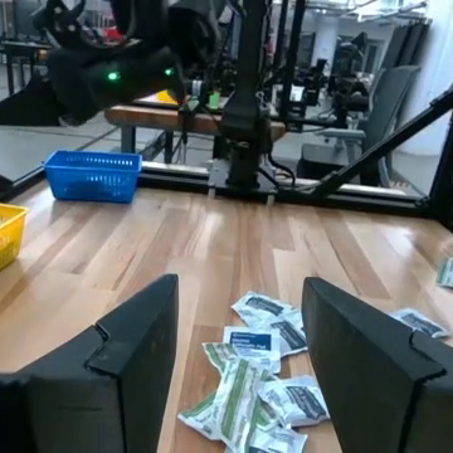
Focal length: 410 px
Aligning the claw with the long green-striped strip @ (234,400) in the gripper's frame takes 0.8 cm to the right and 16.7 cm down.
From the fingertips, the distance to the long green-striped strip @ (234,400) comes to 22.2 cm.
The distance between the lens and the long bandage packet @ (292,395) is 31.6 cm.
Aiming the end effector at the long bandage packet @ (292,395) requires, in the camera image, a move down.
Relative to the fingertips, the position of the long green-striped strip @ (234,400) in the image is lower.
